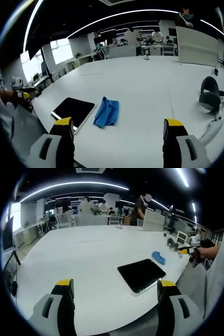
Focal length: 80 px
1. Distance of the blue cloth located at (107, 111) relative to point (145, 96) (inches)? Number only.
6.2
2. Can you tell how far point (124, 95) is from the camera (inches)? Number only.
12.7
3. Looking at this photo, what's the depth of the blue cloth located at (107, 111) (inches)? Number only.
9.5
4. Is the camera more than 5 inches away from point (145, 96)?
yes
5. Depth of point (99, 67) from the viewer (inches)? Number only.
32.6
